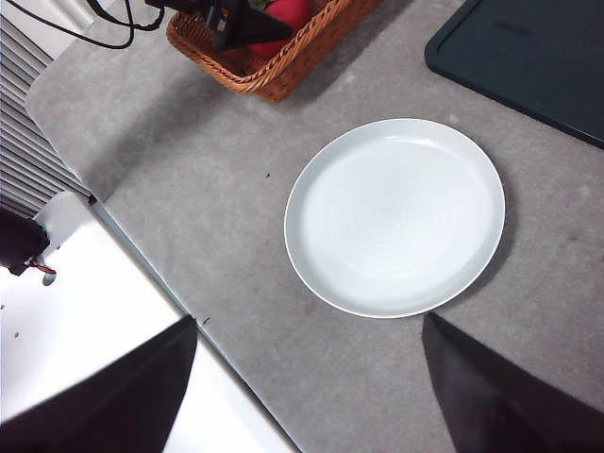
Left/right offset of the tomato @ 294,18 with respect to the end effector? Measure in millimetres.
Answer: left by 15 millimetres
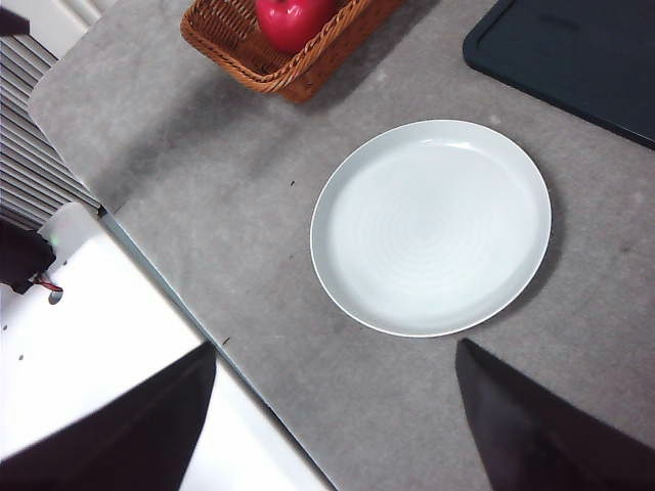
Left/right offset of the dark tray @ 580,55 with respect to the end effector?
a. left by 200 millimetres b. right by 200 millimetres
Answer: b. right by 200 millimetres
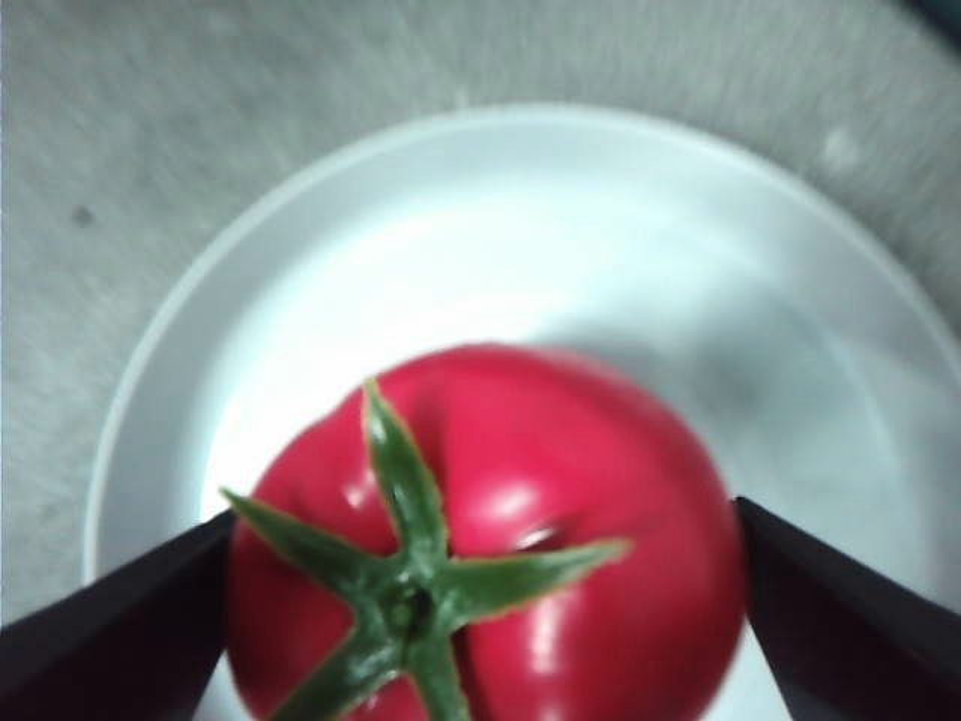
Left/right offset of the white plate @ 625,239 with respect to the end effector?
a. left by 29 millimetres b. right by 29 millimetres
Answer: b. right by 29 millimetres
